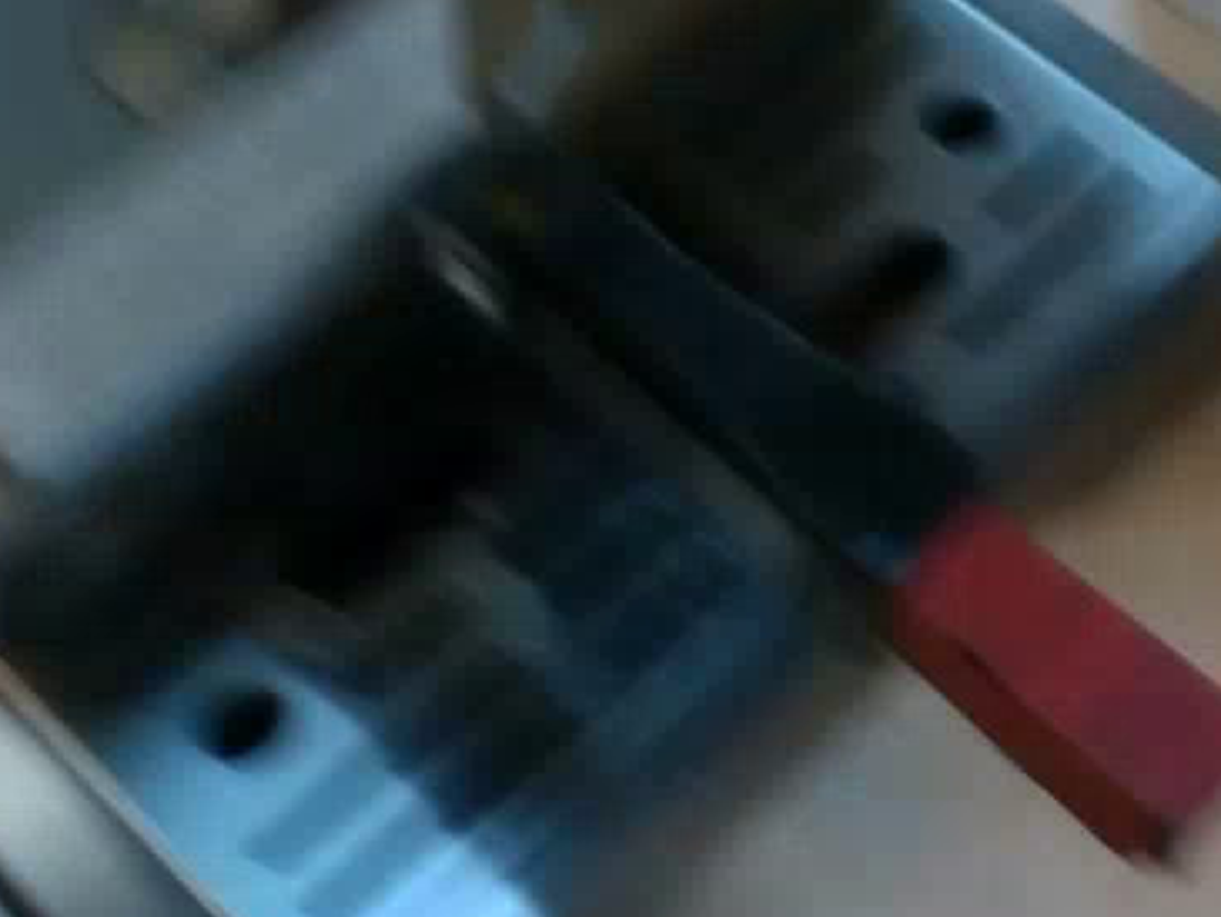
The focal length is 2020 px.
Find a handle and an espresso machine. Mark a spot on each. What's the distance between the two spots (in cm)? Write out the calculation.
Handle: pixel (1062, 681), depth ≈ 25.6 cm
Espresso machine: pixel (88, 98), depth ≈ 19.4 cm
Gap across the image ≈ 12.1 cm
Depth gap = 25.6 − 19.4 = 6.2 cm
Distance = √(gap across the image² + depth gap²) = √(12.1² + 6.2²) = 13.6 cm
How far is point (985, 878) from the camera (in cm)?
44.9
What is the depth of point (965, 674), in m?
0.263
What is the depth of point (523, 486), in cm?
43.3
